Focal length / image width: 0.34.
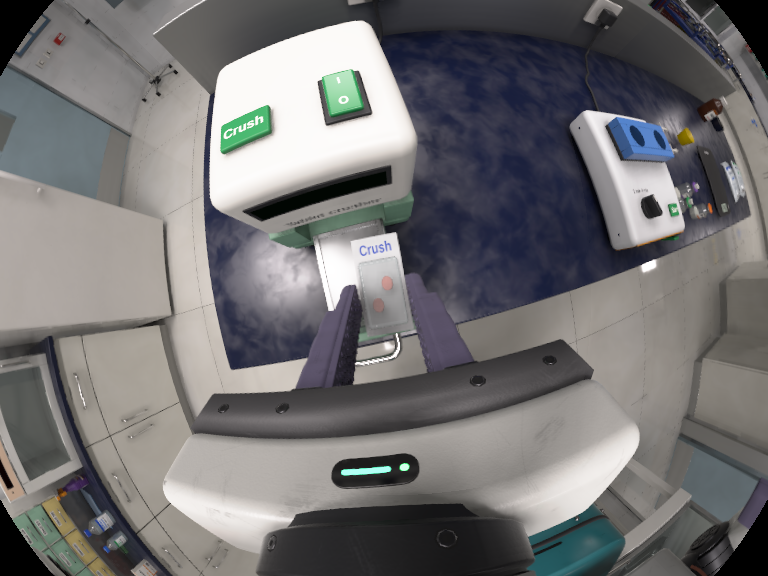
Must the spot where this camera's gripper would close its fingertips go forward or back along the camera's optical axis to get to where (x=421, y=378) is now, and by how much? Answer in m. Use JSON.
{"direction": "back", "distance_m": 0.134}

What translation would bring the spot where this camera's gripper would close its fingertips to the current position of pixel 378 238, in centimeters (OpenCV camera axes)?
(-0.4, -4.5, 0.6)

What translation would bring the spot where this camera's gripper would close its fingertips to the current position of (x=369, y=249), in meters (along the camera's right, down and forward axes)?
(-0.011, -0.036, 0.005)

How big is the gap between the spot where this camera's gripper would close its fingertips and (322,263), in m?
0.11

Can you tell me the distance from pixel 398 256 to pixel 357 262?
0.111ft

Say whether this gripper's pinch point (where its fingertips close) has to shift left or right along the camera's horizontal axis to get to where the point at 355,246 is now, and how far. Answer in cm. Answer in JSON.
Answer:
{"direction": "left", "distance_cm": 2.3}

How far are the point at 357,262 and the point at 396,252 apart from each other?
0.108 ft

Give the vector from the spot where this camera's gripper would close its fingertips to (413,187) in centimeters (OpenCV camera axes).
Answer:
(3.9, -13.6, 11.9)

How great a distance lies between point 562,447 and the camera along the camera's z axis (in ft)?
0.13

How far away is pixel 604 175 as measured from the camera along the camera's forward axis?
0.878 ft

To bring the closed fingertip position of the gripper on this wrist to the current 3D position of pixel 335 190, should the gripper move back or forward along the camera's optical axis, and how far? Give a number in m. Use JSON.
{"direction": "back", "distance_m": 0.034}

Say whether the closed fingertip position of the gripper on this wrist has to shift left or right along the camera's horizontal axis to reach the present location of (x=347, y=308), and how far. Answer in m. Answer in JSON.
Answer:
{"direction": "left", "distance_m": 0.022}

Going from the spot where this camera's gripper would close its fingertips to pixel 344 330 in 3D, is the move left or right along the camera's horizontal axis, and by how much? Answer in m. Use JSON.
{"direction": "left", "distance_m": 0.020}

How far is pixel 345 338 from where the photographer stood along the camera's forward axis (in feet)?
0.44

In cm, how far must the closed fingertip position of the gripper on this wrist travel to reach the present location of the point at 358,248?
4.2

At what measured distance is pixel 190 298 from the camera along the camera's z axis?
48.35 inches

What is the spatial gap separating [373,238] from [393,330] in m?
0.08

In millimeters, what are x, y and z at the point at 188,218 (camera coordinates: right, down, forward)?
(-1165, -414, 1237)

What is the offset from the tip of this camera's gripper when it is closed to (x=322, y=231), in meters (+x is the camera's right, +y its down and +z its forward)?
(-0.072, -0.071, 0.093)

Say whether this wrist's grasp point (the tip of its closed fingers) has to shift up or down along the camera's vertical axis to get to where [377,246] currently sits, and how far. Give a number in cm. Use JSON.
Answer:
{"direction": "up", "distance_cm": 3.8}
